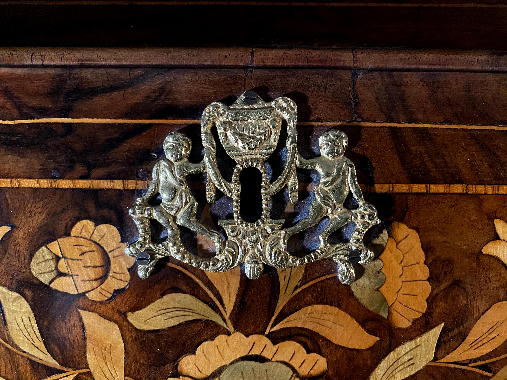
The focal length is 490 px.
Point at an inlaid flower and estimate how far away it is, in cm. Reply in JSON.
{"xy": [404, 275], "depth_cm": 16.3}
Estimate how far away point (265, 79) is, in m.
0.158
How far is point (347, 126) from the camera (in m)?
0.161
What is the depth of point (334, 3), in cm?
15.5
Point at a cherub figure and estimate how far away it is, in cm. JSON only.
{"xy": [177, 189], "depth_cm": 15.0}
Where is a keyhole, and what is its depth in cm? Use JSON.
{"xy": [250, 194], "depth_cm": 15.7}
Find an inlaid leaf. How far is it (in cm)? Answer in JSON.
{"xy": [330, 325], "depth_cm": 16.2}
